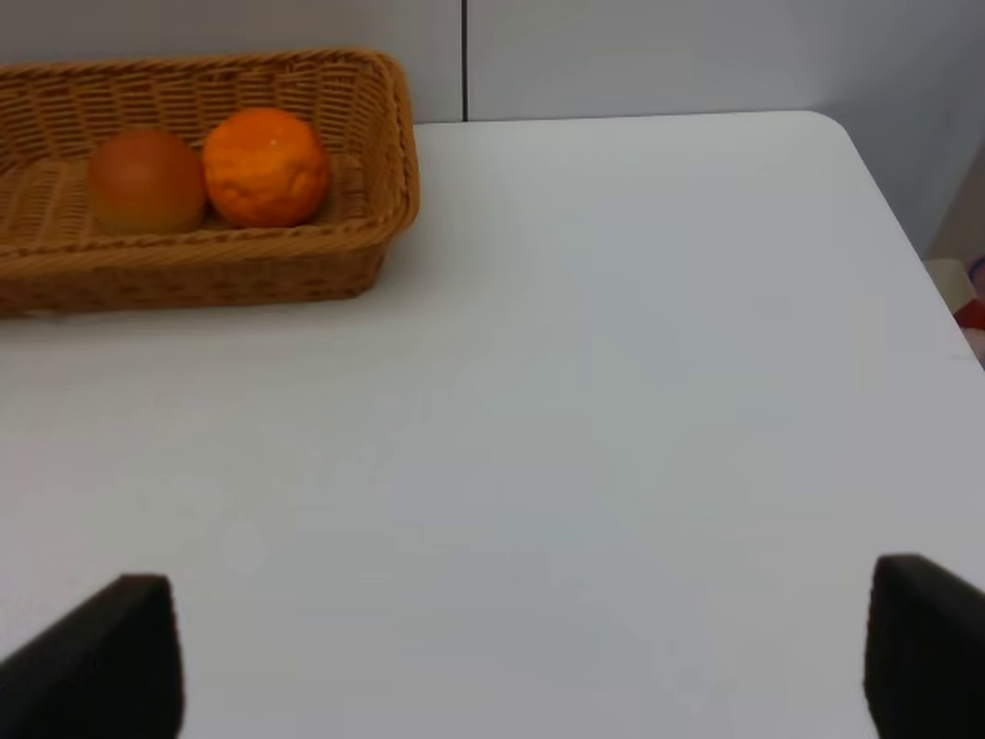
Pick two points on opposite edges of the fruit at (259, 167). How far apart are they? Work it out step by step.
Actual span ≈ 6.8 cm
Edges: (205, 167), (328, 167)
Span in the image = 328 − 205 = 123 px
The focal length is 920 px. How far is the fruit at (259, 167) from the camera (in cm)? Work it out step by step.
Depth = focal length × actual span ÷ span in the image = 920 × 6.8 ÷ 123 = 50.9 cm
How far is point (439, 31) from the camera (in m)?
0.60
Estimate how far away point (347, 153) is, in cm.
61.4
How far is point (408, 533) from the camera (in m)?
0.43
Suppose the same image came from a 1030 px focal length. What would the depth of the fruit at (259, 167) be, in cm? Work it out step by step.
Depth = focal length × actual span ÷ span in the image = 1030 × 6.8 ÷ 123 = 56.9 cm
